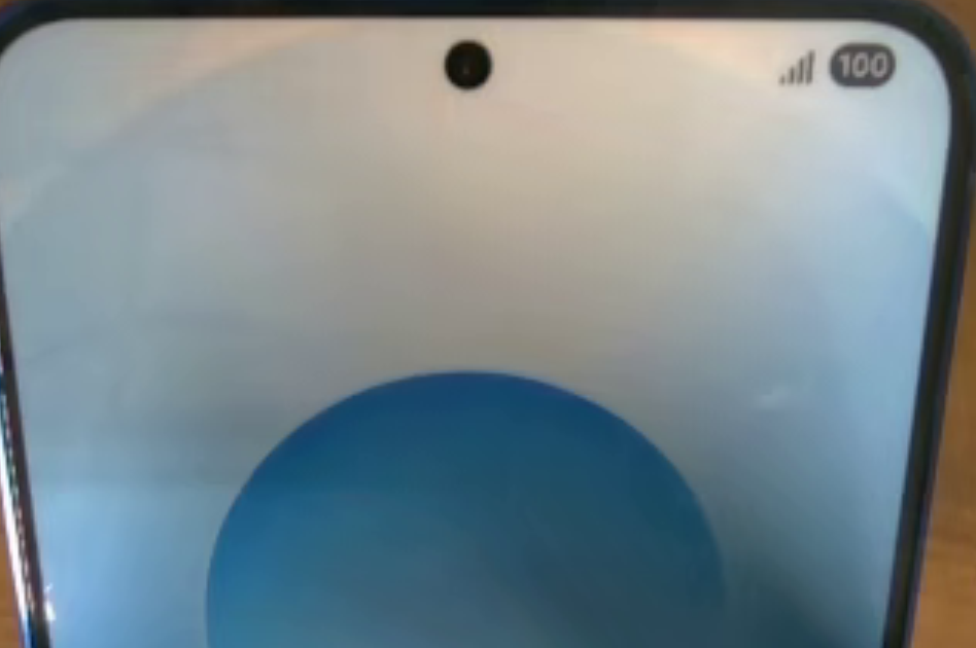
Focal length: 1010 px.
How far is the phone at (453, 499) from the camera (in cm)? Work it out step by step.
Physical span ≈ 7.5 cm
Endpoints: (4, 499), (925, 499)
Span in pixels = 925 − 4 = 921 px
Depth = focal length × physical span / span in pixels = 1010 × 7.5 / 921 = 8.2 cm
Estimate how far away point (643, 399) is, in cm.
8.0
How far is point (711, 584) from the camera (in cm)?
8.4
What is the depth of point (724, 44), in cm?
7.1
